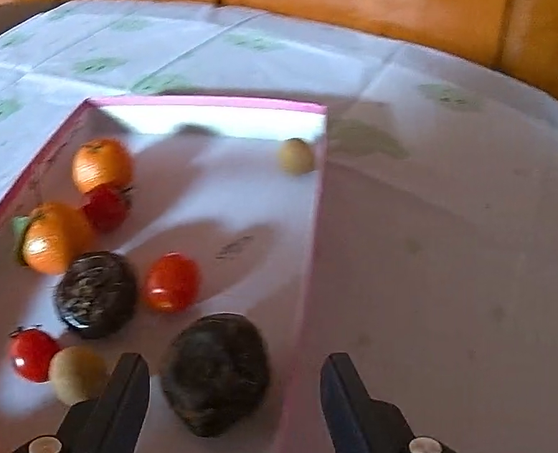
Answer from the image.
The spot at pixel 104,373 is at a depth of 6.8 inches.
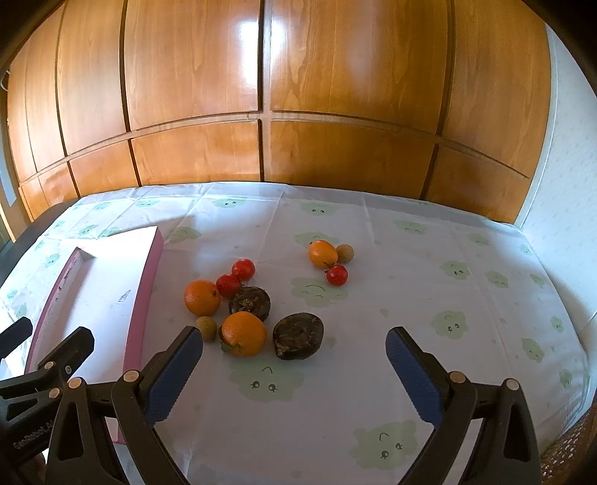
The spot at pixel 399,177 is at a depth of 17.8 inches.
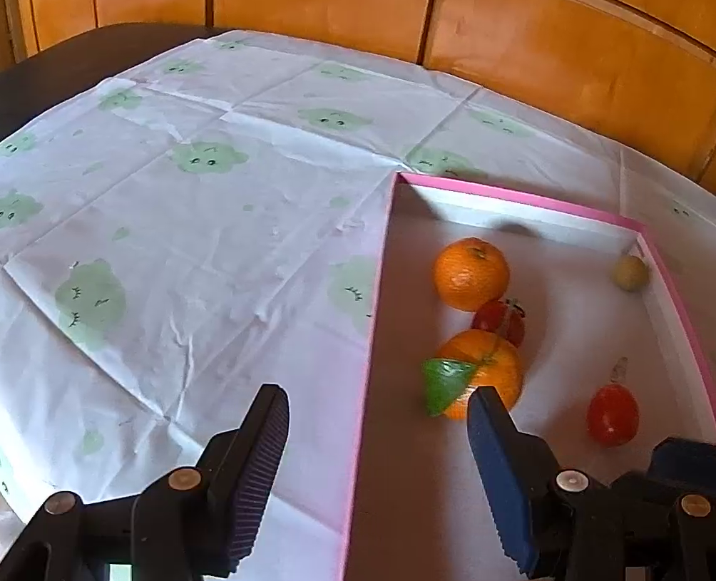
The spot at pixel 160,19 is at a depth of 24.7 inches.
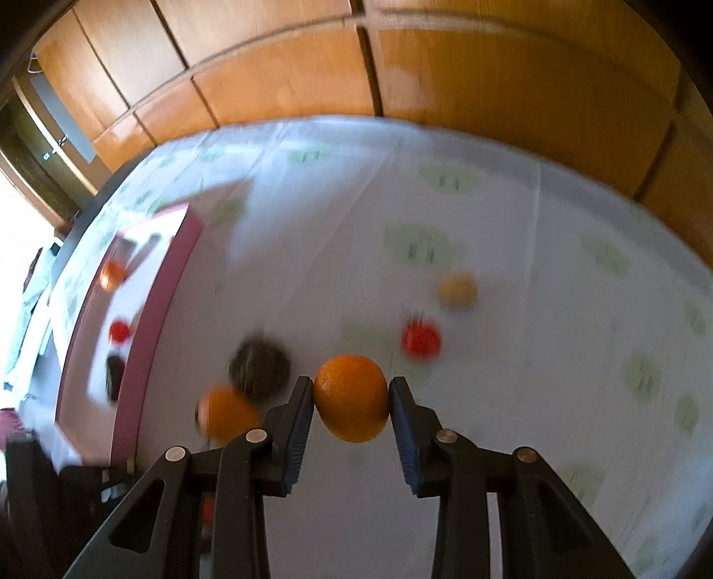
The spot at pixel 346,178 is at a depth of 10.1 inches.
